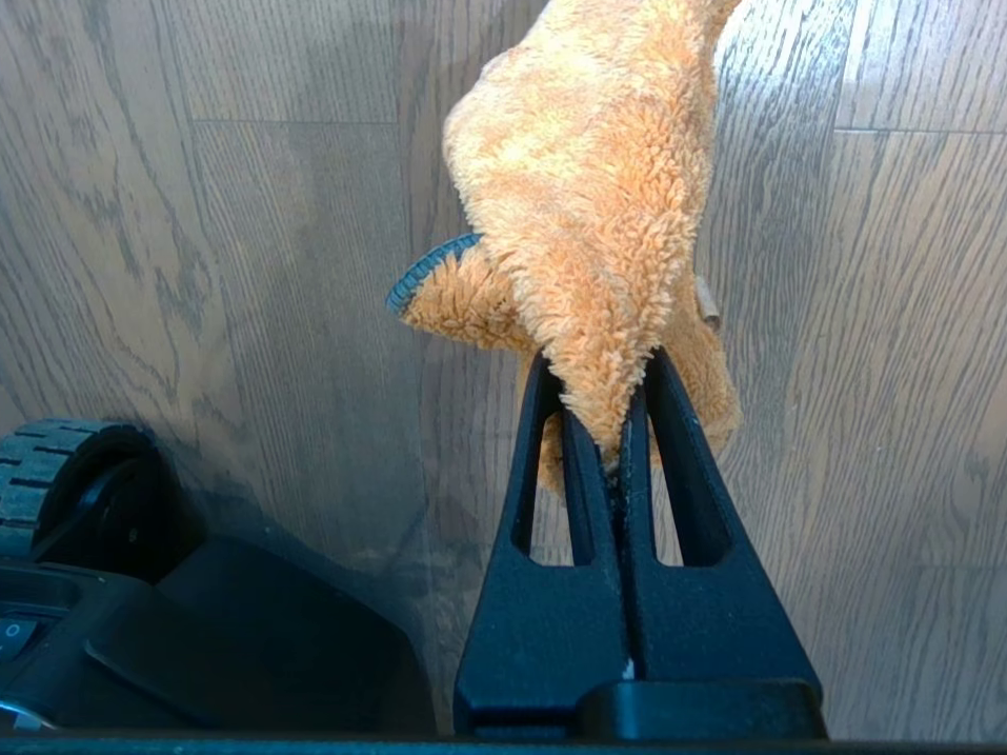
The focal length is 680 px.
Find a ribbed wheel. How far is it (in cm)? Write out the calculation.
Location: (24, 490)
Endpoints: (4, 437), (66, 513)
Size in pixels = sqrt((66 - 4)^2 + (513 - 437)^2) = 98 px
Real size ≈ 6.1 cm
Distance = focal length * real size / size in pixels = 680 * 6.1 / 98 = 42.3 cm
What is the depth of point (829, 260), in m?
0.40
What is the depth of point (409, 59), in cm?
37.4
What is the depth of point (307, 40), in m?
0.37
